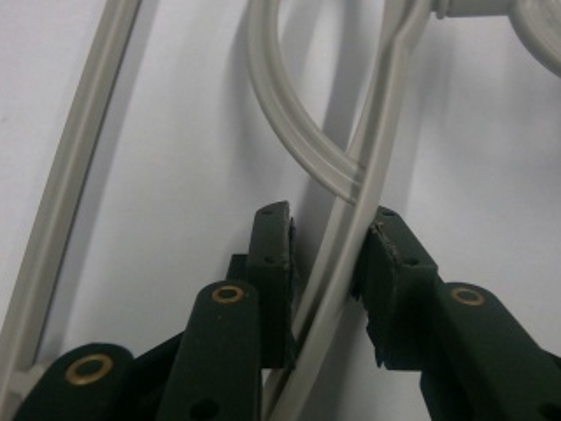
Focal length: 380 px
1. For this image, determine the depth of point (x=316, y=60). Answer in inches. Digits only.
5.3
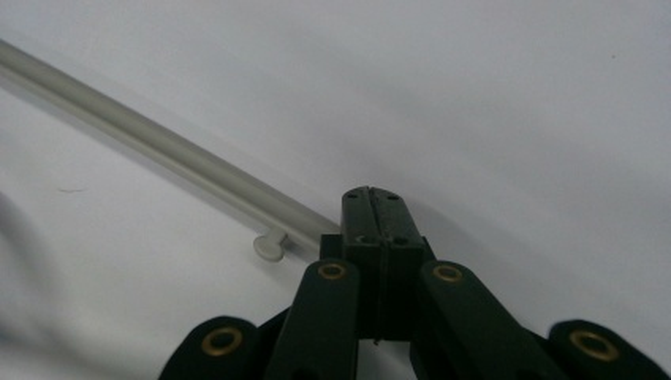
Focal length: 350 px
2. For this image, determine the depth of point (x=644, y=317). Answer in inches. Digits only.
4.5
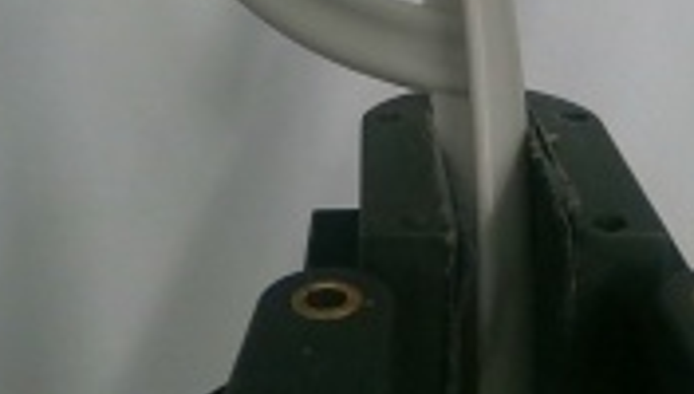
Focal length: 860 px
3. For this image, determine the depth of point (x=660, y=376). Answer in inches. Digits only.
2.7
